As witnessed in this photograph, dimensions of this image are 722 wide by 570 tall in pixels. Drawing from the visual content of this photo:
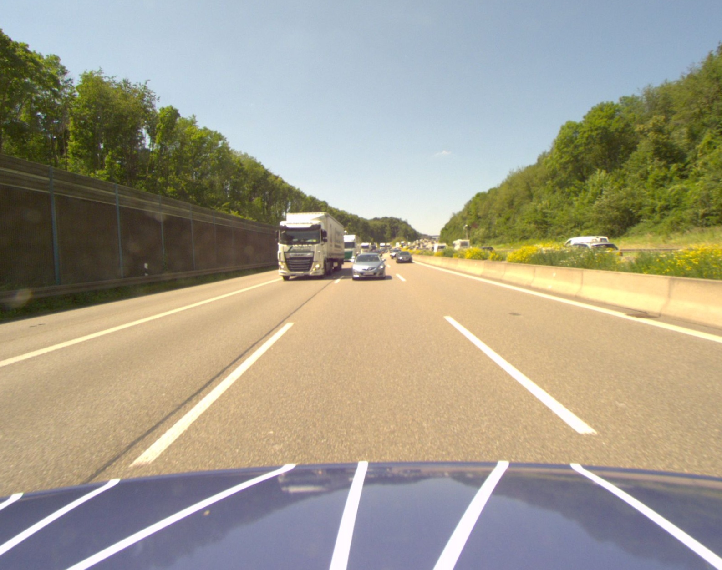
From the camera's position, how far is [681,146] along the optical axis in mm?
50624

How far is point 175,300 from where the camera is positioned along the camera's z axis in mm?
15833

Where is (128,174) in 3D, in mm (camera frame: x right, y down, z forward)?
(-39940, -18997, 70072)

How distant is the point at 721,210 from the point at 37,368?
167 feet

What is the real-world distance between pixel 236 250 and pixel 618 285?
30.5 metres

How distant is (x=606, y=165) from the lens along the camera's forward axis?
75.1 metres

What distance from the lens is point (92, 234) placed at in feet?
56.5

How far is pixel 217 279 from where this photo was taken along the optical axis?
2684 cm

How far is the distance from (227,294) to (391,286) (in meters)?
7.15

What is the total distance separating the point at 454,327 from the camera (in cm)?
877

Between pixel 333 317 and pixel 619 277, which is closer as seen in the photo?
pixel 333 317

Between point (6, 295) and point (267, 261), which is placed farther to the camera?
point (267, 261)

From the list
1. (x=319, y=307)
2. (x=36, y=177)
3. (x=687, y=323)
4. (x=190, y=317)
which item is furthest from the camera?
(x=36, y=177)

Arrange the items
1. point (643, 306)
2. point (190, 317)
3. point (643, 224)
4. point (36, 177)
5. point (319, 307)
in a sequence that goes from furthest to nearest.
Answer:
point (643, 224) → point (36, 177) → point (319, 307) → point (190, 317) → point (643, 306)

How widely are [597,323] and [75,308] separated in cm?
1570

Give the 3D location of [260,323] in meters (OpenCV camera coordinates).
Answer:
(-2.44, 0.89, 10.13)

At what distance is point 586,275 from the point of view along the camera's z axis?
11684 mm

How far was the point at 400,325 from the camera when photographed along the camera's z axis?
912 cm

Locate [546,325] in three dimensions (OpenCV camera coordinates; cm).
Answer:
(383, 81, 861)

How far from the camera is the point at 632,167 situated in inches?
2420

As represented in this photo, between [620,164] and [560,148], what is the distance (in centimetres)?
1121

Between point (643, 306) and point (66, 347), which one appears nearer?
point (66, 347)

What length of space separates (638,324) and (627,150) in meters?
74.4
